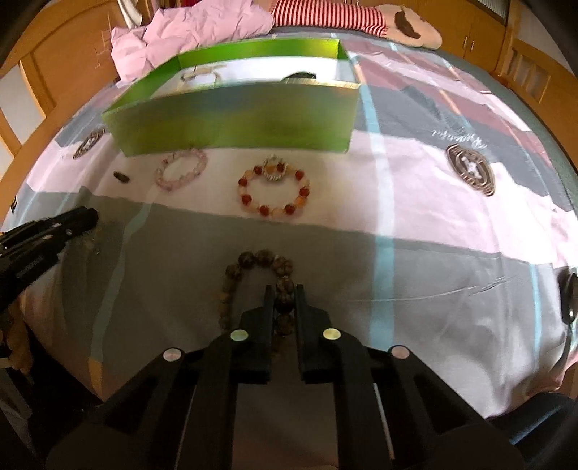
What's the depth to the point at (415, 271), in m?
The depth is 0.140 m.

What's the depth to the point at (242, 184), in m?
The depth is 0.181 m.

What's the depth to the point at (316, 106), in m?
The depth is 0.158 m.

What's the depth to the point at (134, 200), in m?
The depth is 0.184 m.

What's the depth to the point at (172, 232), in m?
The depth is 0.165 m.

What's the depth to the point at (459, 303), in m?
The depth is 0.124 m.

